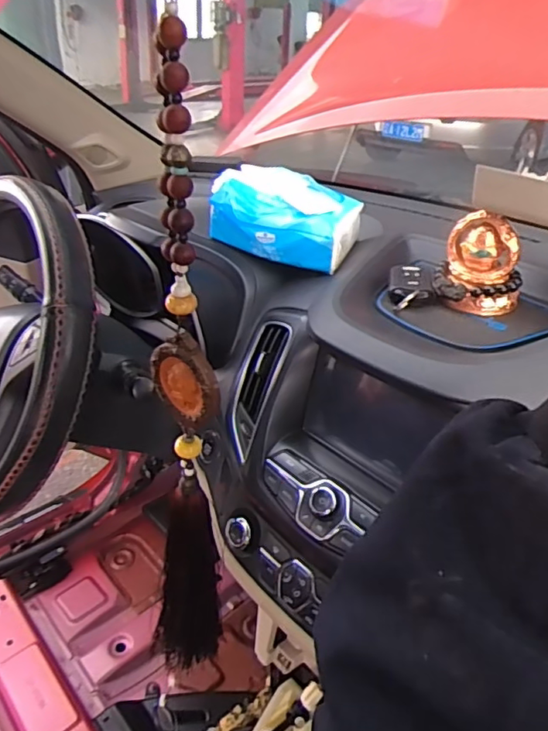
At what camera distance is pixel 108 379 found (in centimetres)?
64.9

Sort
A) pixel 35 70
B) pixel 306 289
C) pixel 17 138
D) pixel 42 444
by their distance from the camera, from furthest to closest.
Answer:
pixel 17 138, pixel 35 70, pixel 306 289, pixel 42 444

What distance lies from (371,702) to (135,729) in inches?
37.20

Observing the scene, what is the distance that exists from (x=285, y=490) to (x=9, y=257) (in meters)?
0.788

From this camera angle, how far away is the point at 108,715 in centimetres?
97.3

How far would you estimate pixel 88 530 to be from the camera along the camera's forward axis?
4.262 feet

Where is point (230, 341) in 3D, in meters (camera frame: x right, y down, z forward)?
(-0.051, -0.029, 0.645)

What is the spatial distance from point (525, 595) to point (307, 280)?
472 mm

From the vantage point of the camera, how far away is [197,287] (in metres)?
0.630

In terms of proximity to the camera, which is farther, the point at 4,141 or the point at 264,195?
the point at 4,141

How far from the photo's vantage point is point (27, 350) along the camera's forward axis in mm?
544

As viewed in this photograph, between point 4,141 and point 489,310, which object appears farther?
point 4,141

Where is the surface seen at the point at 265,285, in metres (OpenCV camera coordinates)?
(-0.011, -0.094, 0.651)

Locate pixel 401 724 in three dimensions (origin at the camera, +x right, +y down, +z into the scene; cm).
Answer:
(4.4, 12.5, 20.5)

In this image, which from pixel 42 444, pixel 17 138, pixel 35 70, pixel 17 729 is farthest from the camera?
pixel 17 138

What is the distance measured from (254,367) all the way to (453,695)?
430 mm

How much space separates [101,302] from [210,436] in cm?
29.9

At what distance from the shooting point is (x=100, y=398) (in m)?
0.636

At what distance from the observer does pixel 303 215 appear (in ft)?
1.977

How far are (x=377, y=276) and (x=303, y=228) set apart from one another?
0.311 feet

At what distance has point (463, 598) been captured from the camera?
19.9 centimetres

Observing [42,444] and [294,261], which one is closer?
[42,444]

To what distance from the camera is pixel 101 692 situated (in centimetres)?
103.9
